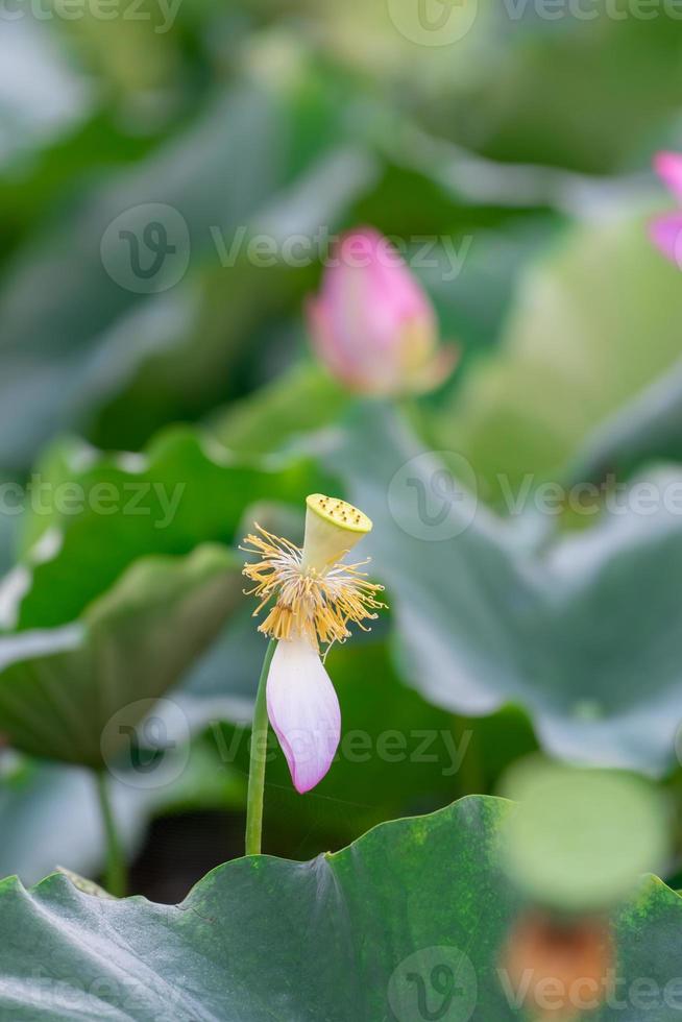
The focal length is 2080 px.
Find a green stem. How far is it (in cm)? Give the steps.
Position in the image: (259, 760)
Edges: (250, 854), (271, 639)
Span in the image = sqrt((271 - 250)^2 + (854 - 639)^2) = 216 px
Physical span ≈ 9.4 cm
Depth = focal length * physical span / span in the image = 2080 * 9.4 / 216 = 90.5 cm
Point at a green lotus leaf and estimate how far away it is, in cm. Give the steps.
Position in the image: (135, 515)
Edges: (6, 581), (307, 459)
Span in the image = sqrt((307 - 6)^2 + (581 - 459)^2) = 325 px
Physical span ≈ 20.5 cm
Depth = focal length * physical span / span in the image = 2080 * 20.5 / 325 = 131.2 cm
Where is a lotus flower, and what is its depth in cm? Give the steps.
Position in the image: (309, 625)
Edges: (298, 792), (317, 493)
Span in the image = sqrt((317 - 298)^2 + (792 - 493)^2) = 300 px
Physical span ≈ 12.8 cm
Depth = focal length * physical span / span in the image = 2080 * 12.8 / 300 = 88.7 cm
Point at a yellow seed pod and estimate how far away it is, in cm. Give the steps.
Position in the image: (331, 530)
Edges: (311, 567), (345, 501)
Span in the image = sqrt((345 - 311)^2 + (567 - 501)^2) = 74 px
Physical span ≈ 3.2 cm
Depth = focal length * physical span / span in the image = 2080 * 3.2 / 74 = 89.9 cm
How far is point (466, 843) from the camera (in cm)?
94.4
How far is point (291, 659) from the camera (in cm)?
87.9
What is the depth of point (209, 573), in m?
1.238
